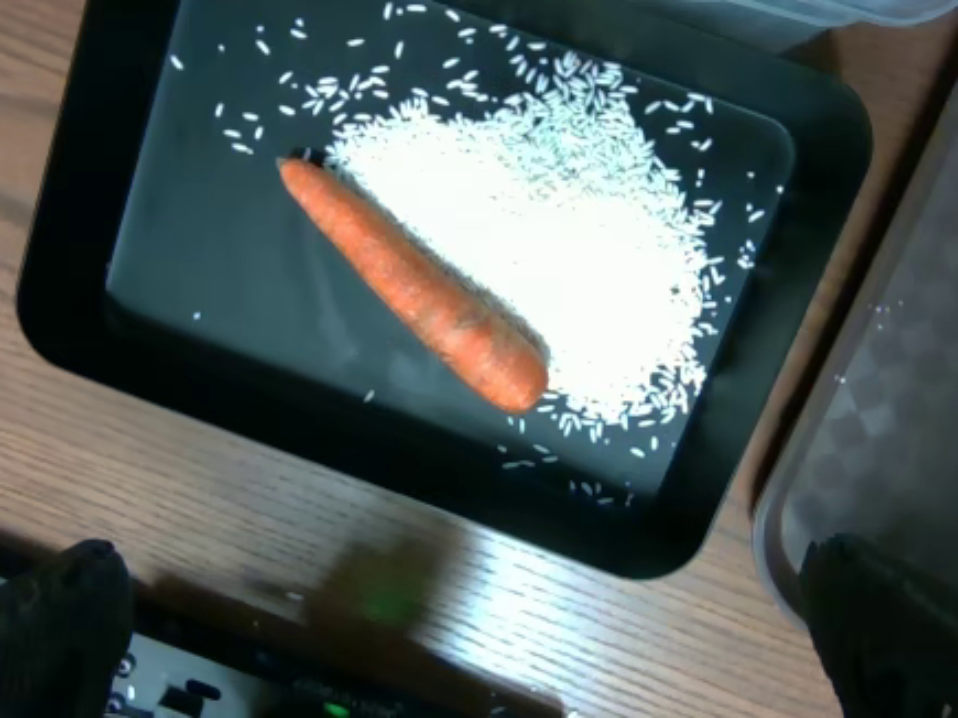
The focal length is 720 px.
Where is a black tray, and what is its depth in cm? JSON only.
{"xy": [194, 313], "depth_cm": 30.2}
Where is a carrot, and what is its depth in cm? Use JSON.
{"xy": [459, 324], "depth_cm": 26.8}
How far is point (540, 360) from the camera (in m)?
0.279
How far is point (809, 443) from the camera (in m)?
0.280
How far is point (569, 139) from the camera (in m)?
0.276
